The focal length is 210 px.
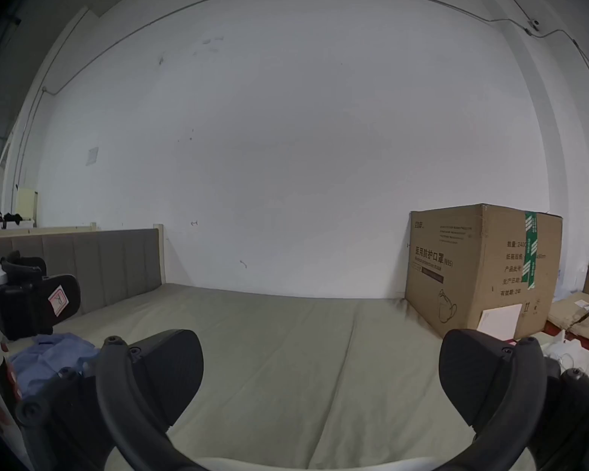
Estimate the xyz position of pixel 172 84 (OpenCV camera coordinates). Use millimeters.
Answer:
(-974, -1132, 1213)

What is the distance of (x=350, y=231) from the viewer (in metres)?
1.107

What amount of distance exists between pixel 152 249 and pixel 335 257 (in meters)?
1.093

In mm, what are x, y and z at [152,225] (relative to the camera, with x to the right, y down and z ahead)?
(-964, -63, 1261)

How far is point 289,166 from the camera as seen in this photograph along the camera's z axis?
3.711 feet

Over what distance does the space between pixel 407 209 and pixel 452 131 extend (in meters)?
0.622

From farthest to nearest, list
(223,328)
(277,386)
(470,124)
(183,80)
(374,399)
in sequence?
(183,80)
(470,124)
(223,328)
(277,386)
(374,399)

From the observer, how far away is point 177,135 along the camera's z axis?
121.6 cm

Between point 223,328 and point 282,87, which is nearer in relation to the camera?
point 223,328

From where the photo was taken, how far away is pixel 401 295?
108.5 cm

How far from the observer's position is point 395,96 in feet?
3.334

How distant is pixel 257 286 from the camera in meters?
1.189

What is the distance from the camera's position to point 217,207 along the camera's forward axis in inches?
47.15

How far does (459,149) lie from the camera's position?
0.977 metres

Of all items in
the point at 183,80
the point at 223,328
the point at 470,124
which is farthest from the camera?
the point at 183,80

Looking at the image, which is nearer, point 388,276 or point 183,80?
point 388,276

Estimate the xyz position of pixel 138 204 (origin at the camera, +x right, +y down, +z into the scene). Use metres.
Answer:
(-1.128, -0.212, 1.281)

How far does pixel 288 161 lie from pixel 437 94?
3.552ft

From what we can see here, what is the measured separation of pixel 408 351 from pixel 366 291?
0.559 metres

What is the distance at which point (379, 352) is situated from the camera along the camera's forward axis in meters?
0.574

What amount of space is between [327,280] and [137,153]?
162.4cm

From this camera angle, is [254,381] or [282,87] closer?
[254,381]

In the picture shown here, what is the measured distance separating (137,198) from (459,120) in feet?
7.397
